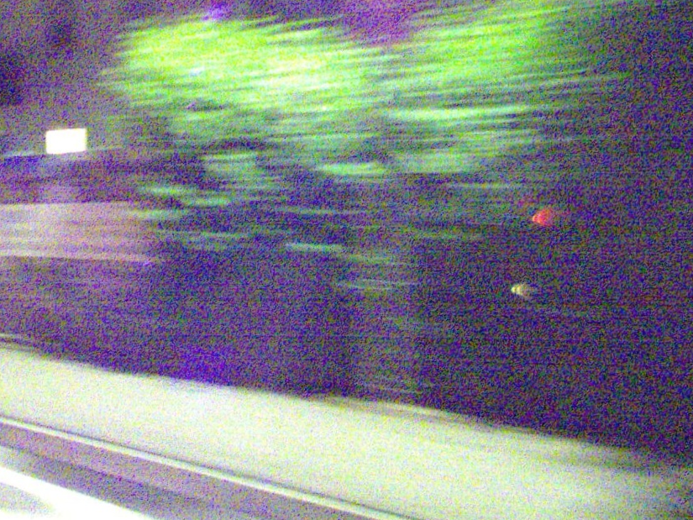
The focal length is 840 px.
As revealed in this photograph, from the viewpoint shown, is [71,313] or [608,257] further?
[71,313]

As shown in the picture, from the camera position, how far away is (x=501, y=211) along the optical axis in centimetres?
570

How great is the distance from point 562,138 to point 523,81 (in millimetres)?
434

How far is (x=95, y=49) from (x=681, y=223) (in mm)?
15343

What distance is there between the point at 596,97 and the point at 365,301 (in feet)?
6.49

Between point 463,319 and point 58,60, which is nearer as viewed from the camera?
point 463,319

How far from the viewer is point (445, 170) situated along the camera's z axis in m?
5.89

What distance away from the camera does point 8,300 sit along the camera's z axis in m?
8.15

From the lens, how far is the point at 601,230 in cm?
549

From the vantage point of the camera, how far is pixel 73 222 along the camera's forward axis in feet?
25.2

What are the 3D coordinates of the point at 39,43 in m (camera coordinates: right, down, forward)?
(-7.29, -5.05, 18.91)

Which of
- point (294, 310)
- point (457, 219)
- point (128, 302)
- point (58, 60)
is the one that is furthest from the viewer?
point (58, 60)

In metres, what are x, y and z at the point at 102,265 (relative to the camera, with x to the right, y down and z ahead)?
(-2.23, 0.07, 7.52)

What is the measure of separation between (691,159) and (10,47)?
17.9 m

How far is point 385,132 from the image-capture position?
5.84m

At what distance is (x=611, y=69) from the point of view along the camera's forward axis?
5.90 m

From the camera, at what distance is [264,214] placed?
254 inches

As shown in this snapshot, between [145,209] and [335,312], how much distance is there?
80.4 inches

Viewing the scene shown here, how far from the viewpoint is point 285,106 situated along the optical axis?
6.31 metres

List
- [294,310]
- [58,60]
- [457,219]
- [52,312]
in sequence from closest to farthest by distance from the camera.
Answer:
[457,219], [294,310], [52,312], [58,60]

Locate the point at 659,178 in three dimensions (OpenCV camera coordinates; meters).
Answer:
(1.75, -0.47, 5.37)

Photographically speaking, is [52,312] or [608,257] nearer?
[608,257]

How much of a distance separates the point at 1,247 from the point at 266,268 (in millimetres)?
3401
